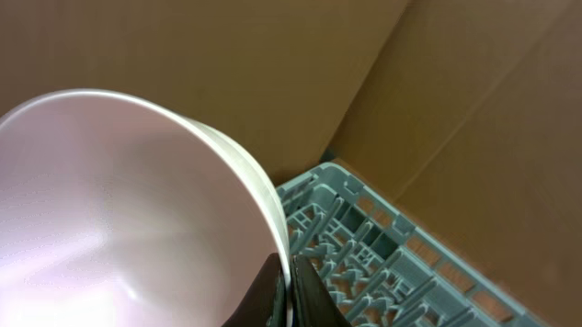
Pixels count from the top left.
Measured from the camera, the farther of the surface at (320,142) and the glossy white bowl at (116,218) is the surface at (320,142).
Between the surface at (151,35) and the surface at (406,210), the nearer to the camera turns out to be the surface at (151,35).
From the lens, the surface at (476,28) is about 49 centimetres away.
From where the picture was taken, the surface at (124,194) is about 12 centimetres away.
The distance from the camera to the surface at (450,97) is 53 centimetres.
